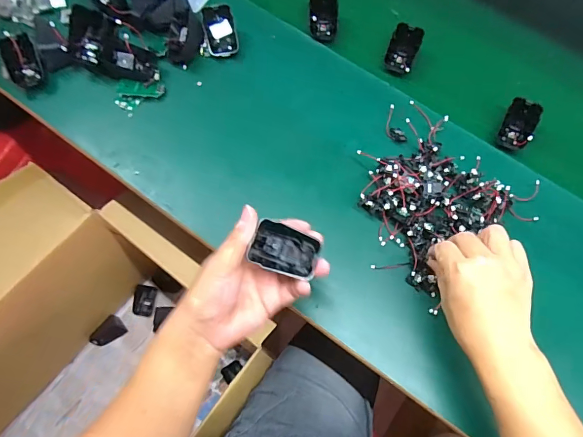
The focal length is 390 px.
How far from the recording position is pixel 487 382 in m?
0.326

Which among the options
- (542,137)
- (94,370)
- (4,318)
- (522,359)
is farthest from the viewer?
(94,370)

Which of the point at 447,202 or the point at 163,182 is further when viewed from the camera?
the point at 163,182

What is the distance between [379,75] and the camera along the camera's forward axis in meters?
0.569

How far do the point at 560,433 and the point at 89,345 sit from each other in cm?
86.0

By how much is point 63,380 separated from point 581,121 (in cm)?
104.3

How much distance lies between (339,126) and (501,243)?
0.896 feet

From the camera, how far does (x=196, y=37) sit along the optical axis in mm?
589

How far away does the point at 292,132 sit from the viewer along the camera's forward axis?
0.546 meters

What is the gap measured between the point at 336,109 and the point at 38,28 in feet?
1.395

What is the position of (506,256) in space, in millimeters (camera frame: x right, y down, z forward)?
(209, 37, 354)

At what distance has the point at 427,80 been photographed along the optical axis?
1.867 ft

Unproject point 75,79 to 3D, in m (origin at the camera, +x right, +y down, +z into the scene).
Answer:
(-0.302, -0.194, 0.597)

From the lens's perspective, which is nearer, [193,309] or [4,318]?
[193,309]

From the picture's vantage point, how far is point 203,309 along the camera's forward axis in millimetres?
357

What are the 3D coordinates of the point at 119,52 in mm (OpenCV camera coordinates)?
(-232, -225, 575)

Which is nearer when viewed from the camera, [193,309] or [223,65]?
[193,309]

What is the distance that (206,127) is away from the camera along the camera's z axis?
562 millimetres

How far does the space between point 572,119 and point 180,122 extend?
54.8 cm

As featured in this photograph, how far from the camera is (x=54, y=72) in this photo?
59.0cm

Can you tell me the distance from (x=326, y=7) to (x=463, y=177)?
12.94 inches

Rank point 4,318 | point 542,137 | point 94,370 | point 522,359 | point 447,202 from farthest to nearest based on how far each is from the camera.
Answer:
point 94,370, point 4,318, point 542,137, point 447,202, point 522,359

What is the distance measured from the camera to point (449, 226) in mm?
456
